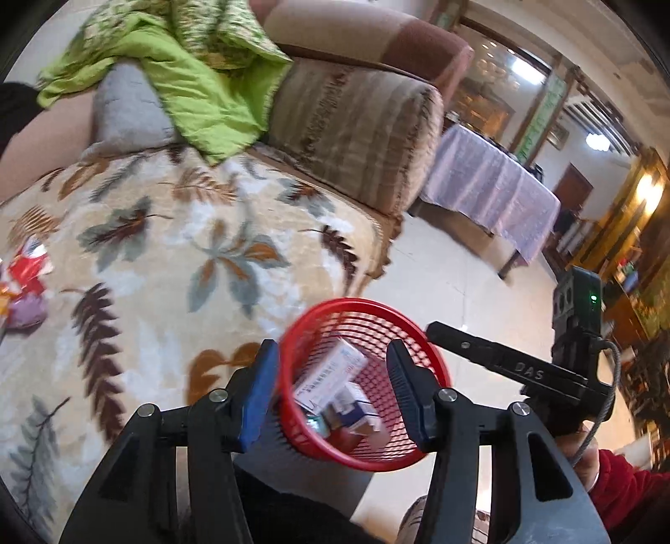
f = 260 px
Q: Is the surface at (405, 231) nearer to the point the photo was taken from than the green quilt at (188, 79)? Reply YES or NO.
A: NO
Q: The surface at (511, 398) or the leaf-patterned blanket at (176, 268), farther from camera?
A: The surface at (511, 398)
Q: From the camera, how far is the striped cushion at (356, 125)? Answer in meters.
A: 0.508 m
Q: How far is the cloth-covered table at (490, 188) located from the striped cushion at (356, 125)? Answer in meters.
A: 1.385 m
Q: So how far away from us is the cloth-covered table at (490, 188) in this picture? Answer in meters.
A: 1.430 m
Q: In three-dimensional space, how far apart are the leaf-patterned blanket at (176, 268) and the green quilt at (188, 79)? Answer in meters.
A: 0.536 m
